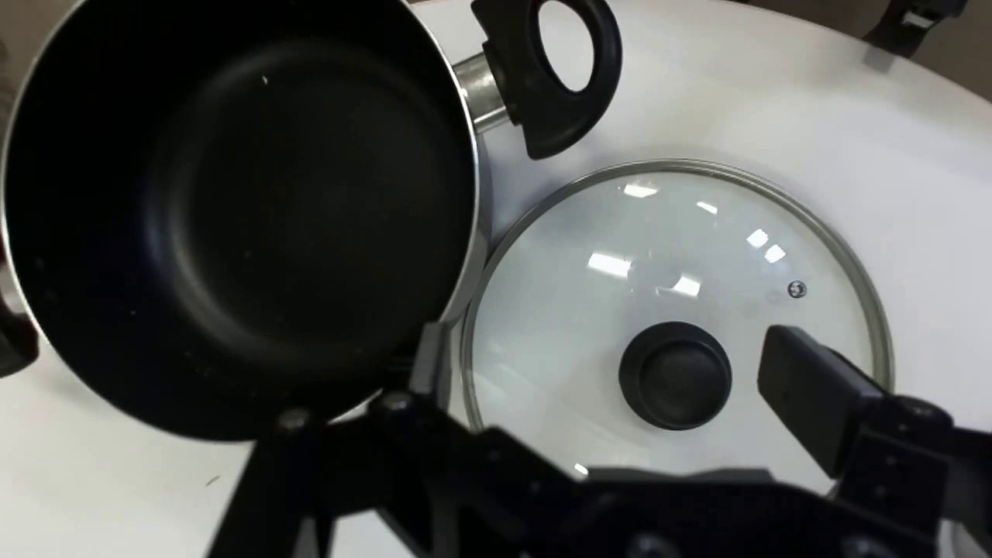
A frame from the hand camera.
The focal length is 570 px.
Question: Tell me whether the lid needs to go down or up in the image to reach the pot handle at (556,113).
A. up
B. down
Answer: A.

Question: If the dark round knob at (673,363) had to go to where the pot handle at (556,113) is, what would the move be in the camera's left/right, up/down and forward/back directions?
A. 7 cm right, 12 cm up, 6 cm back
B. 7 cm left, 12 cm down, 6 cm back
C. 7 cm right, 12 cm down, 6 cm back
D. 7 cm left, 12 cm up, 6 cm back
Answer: D.

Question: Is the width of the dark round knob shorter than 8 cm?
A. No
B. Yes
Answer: B.

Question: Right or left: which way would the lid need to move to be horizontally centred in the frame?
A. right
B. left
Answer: B.

